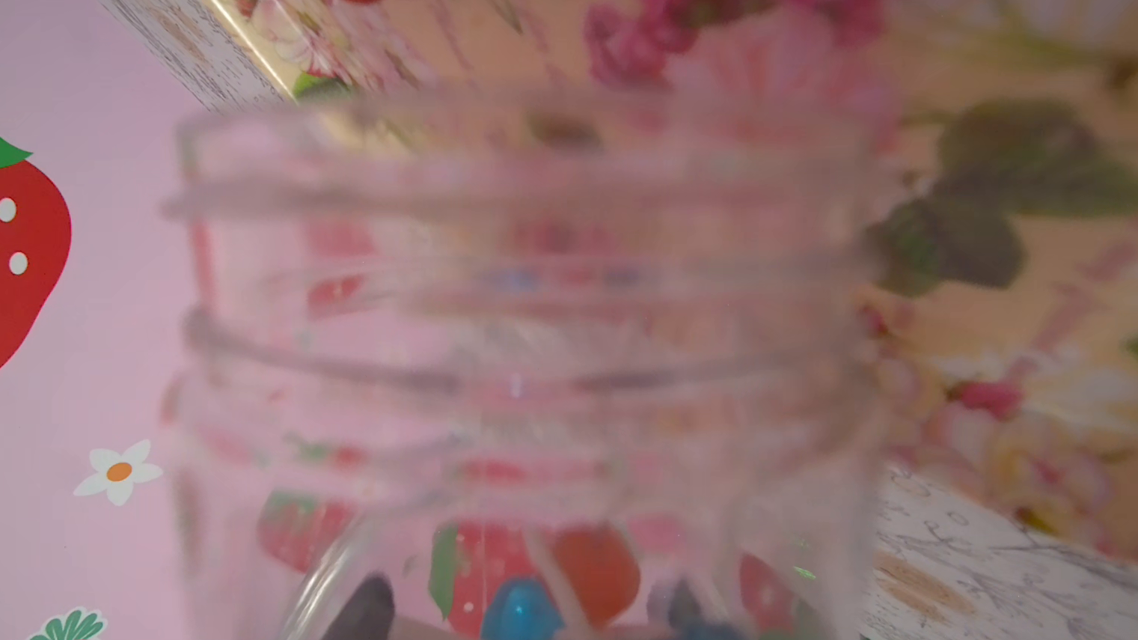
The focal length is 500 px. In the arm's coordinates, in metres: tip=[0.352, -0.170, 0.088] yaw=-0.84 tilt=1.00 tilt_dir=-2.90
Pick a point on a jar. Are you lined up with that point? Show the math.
Jar: at (431, 564)
Spot straight below the gripper: (720, 284)
Offset right in the picture ≈ -0.019 m
Offset up in the picture ≈ -0.027 m
Picture right, in the arm's axes = (cos(yaw), sin(yaw)) = (cos(-0.84), sin(-0.84)) = (0.667, -0.745)
Picture up, in the arm's axes = (-sin(yaw), cos(yaw)) = (0.745, 0.667)
Move = offset right × picture right + offset up × picture up = -0.019 × (0.667, -0.745) + (-0.027) × (0.745, 0.667) = (-0.033, -0.004) m
Goal = tip + move = (0.352, -0.170) + (-0.033, -0.004) = (0.319, -0.174) m
Distance to move = √((-0.033)² + (-0.004)²) = 0.033 m
Lined up (within 0.02 m)? 0.033 ≥ 0.02, so no
